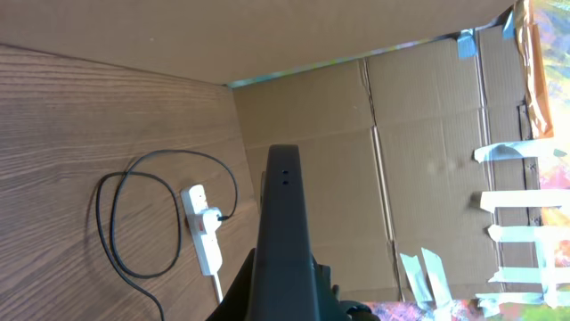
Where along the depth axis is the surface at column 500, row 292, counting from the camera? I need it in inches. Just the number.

35.4

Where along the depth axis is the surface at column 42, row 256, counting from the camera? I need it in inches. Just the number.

14.0

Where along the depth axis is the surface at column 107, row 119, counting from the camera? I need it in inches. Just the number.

18.9

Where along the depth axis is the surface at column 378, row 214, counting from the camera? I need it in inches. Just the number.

37.3

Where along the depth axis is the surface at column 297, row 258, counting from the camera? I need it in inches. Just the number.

2.9

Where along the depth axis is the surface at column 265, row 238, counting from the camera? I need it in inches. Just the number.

3.2

